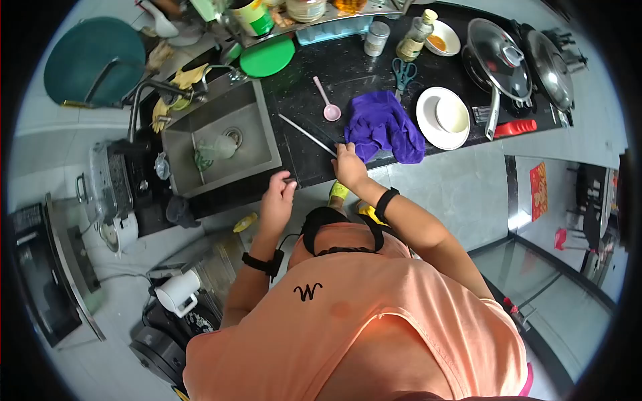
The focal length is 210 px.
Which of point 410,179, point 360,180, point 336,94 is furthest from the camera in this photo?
point 410,179

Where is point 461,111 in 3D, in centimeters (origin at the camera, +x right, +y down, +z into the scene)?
(45.6, -28.7, 49.7)

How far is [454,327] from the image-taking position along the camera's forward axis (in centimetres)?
15.4

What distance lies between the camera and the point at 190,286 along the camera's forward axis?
88.4 cm

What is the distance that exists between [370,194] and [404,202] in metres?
0.077

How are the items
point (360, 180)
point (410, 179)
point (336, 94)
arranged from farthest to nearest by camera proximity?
point (410, 179) > point (336, 94) > point (360, 180)

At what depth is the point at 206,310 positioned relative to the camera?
2.970 feet

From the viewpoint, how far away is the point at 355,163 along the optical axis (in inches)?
19.08

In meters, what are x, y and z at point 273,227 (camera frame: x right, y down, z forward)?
(-0.101, 0.058, 0.438)

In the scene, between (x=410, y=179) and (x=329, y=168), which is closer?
(x=329, y=168)

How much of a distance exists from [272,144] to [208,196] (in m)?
0.623

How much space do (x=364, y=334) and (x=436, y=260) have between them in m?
0.233

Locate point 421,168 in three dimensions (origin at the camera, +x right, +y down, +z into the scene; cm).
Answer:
(75.7, -23.9, 138.7)

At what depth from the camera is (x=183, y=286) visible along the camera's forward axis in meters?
0.863

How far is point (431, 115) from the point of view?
20.86 inches

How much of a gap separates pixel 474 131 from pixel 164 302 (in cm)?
149.3

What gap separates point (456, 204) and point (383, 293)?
156.9 centimetres

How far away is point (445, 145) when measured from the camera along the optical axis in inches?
20.92

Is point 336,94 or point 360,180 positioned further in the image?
point 336,94

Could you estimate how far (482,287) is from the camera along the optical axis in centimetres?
23.0

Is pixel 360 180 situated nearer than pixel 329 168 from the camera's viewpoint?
Yes

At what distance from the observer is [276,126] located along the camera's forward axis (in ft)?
2.007

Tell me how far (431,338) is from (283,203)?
388 millimetres
